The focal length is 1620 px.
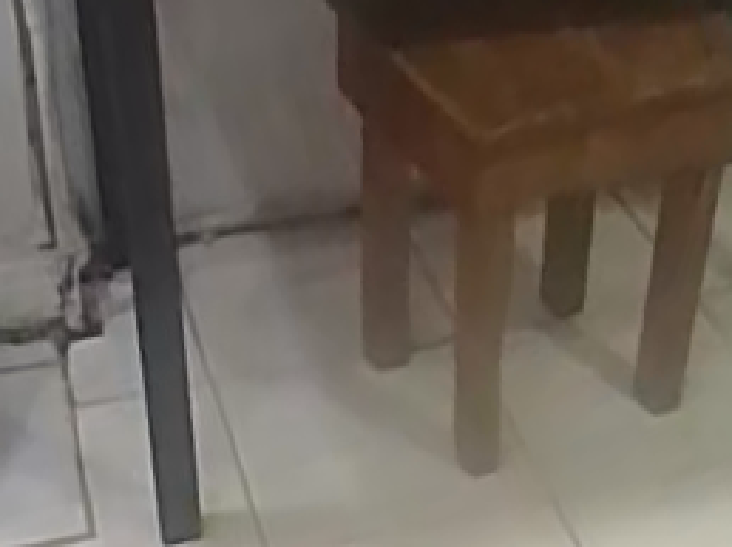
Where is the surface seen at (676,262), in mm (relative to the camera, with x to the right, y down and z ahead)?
(333, -12, 1714)

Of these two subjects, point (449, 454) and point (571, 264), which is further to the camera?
point (571, 264)

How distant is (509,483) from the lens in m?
1.72

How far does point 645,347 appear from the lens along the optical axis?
68.98 inches

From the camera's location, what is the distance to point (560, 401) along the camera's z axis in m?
1.75

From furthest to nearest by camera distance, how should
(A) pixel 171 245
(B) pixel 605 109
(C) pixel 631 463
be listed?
(A) pixel 171 245 → (C) pixel 631 463 → (B) pixel 605 109

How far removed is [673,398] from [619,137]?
1.147ft

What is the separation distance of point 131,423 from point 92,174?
0.30 metres

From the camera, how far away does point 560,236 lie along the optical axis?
1.93m

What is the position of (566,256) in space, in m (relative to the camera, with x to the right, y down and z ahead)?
(0.241, -0.020, 1.936)

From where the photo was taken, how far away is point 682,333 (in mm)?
1754

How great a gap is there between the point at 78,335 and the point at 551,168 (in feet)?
2.29

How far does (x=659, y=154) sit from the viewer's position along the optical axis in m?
1.56

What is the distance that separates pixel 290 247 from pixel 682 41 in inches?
23.24

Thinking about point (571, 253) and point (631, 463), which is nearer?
point (631, 463)

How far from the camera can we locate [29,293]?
1.87m

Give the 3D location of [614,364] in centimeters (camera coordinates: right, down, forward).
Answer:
(27.4, 10.1, 177.5)

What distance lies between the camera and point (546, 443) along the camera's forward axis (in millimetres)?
1731

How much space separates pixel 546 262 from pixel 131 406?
52.3 cm

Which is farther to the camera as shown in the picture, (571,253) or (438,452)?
(571,253)

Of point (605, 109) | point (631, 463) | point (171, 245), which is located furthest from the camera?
point (171, 245)

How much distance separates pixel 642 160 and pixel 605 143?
0.07 m

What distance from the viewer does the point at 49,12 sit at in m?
1.68
